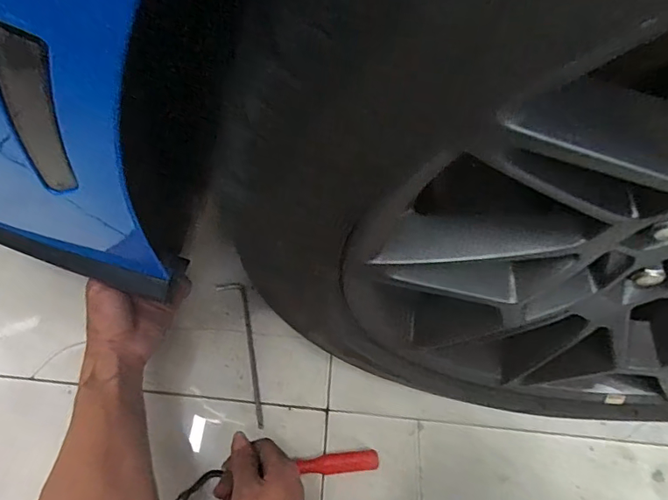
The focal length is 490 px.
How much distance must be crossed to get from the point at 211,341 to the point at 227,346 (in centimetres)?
2.0

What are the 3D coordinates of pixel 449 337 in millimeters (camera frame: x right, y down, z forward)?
(102, 79, 447)

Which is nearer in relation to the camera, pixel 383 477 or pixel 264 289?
pixel 264 289

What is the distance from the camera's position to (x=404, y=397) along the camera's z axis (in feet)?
1.908

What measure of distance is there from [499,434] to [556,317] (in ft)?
0.753

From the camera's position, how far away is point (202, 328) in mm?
590

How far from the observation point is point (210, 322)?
0.597 meters

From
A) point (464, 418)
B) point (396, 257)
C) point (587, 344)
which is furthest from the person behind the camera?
point (464, 418)

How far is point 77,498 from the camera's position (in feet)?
1.021

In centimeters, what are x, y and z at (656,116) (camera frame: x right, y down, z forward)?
(14.0, -5.8, 22.6)

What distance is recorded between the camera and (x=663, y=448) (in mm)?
587

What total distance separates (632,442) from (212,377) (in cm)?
49.0

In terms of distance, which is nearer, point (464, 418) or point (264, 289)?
point (264, 289)

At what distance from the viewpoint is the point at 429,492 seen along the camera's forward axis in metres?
0.539

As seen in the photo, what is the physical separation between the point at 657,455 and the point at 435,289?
440 mm

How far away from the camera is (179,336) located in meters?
0.577

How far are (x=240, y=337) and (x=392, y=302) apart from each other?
24.4cm

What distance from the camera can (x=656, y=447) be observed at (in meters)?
0.586

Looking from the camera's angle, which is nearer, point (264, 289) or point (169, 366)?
point (264, 289)

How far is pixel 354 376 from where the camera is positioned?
589mm

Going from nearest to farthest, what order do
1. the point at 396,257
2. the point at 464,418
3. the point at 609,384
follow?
the point at 396,257
the point at 609,384
the point at 464,418

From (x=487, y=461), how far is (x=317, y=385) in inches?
8.05

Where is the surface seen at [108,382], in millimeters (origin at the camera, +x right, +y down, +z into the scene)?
(-194, 115, 411)
